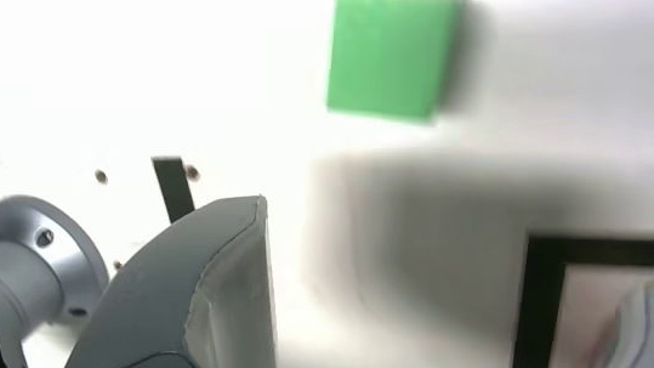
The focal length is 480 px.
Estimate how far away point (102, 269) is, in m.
0.324
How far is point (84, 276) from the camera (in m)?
0.320
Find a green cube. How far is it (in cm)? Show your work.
Pixel: (392, 52)
Edge pixels: (331, 48), (450, 58)
Span in pixels = sqrt((450 - 331)^2 + (58 - 48)^2) = 119 px
Actual span: about 4.0 cm
Depth = focal length * actual span / span in pixels = 480 * 4.0 / 119 = 16.1 cm
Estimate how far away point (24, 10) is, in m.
0.248
